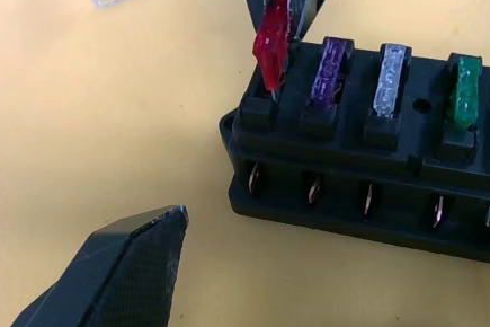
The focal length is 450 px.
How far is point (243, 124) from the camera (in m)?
0.110
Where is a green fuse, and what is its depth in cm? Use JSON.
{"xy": [462, 113], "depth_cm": 10.0}
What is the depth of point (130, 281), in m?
0.071
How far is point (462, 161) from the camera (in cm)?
10.2
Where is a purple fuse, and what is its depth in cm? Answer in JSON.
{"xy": [337, 50], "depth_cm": 11.0}
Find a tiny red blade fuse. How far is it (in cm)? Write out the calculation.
Position in the image: (272, 36)
Edge pixels: (270, 2), (270, 90)
Apparent size = 90 - 2 = 88 px
Actual size ≈ 1.9 cm
Distance from the camera = focal length · actual size / apparent size = 450 · 1.9 / 88 = 9.7 cm
